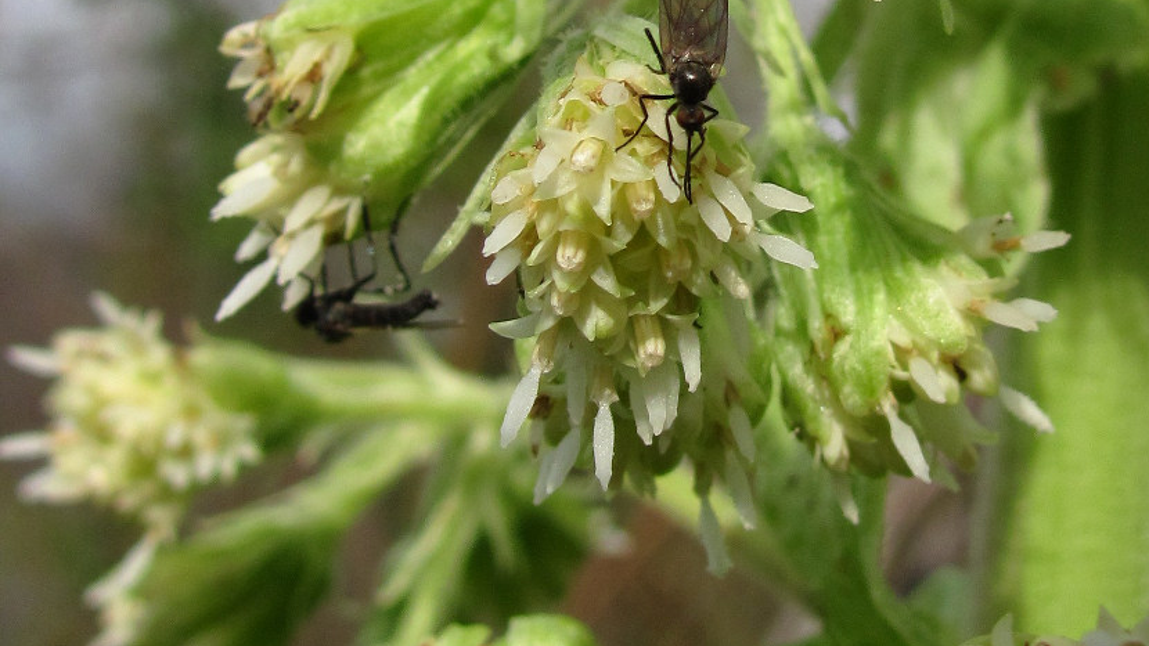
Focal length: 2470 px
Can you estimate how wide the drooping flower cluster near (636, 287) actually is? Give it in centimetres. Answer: 0.9 centimetres
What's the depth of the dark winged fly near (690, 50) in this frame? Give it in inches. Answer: 2.8 inches
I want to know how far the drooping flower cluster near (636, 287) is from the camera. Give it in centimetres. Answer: 6.7 centimetres
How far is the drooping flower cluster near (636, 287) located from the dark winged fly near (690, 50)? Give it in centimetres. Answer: 0.7 centimetres
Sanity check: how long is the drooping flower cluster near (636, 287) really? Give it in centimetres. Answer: 1.4 centimetres
